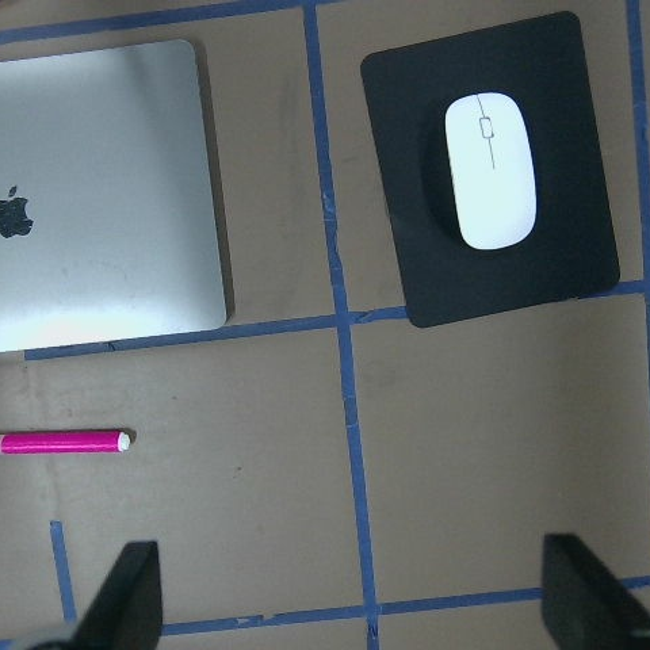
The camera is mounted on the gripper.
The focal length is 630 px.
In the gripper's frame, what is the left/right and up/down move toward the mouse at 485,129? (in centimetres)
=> The gripper should go 12.0 centimetres right and 16.5 centimetres up.
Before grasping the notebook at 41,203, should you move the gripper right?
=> Nope.
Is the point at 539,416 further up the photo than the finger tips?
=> Yep.
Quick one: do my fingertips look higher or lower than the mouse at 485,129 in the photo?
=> In the photo, the fingertips appear lower than the mouse at 485,129.
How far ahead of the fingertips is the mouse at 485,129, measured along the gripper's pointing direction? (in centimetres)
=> Roughly 31.4 centimetres.
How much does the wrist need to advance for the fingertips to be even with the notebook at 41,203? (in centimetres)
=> About 33.4 centimetres along the axis.
